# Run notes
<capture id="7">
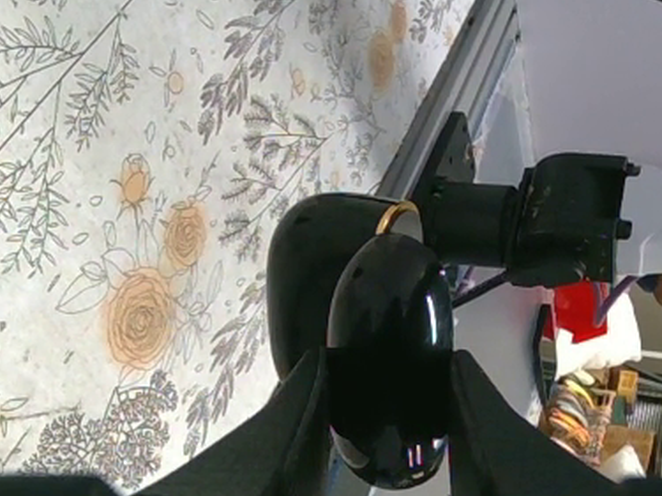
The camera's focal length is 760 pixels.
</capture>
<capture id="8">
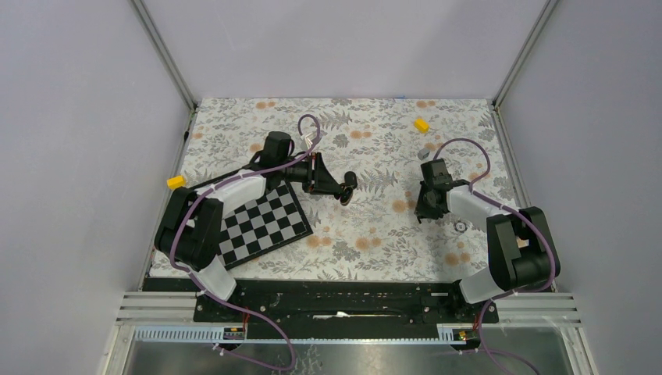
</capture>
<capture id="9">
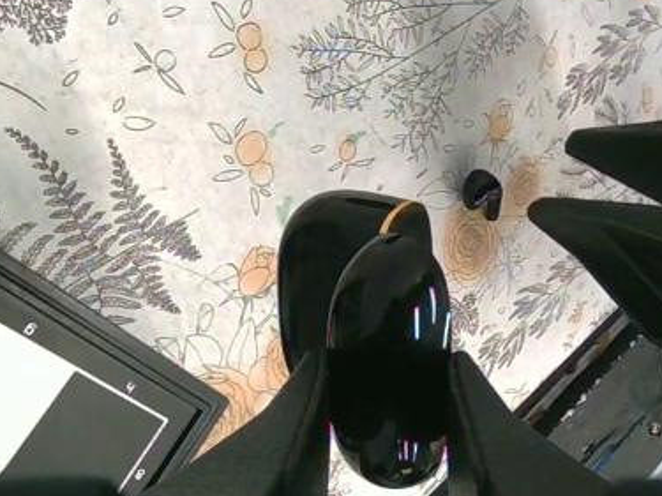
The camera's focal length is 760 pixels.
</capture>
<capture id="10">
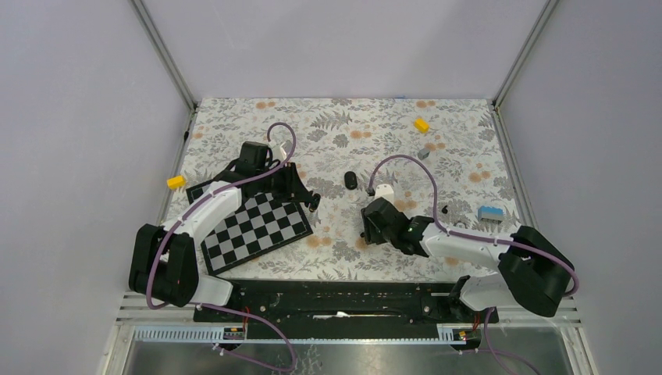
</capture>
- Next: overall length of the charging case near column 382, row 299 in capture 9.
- 47 millimeters.
